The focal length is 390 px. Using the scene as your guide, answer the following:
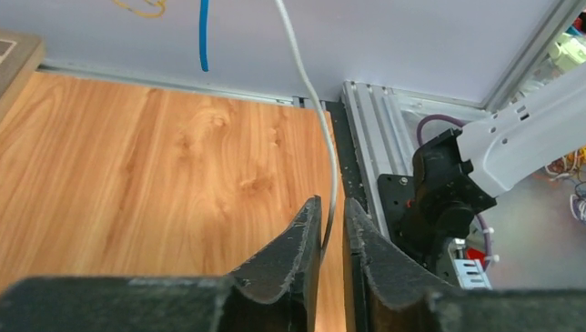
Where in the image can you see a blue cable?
(205, 2)

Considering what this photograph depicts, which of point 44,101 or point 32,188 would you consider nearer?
point 32,188

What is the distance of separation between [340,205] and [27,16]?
49.2 cm

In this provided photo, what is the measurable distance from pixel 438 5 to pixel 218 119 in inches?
14.66

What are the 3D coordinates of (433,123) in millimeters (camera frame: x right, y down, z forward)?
(241, -73, 651)

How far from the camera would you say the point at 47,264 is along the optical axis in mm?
380

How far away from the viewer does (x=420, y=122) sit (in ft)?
2.011

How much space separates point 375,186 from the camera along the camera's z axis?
529 millimetres

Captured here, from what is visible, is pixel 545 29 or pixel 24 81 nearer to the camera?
pixel 24 81

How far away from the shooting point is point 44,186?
0.430 meters

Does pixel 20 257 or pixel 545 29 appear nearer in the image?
pixel 20 257

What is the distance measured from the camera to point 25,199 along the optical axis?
0.417 metres

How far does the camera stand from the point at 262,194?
48.2 cm

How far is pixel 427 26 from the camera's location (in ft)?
1.984

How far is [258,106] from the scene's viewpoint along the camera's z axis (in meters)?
0.585

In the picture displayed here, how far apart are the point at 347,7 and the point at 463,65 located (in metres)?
0.244

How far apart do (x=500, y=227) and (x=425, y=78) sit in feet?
0.969

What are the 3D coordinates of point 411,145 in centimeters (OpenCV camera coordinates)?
(18.7, -3.3, 60.1)
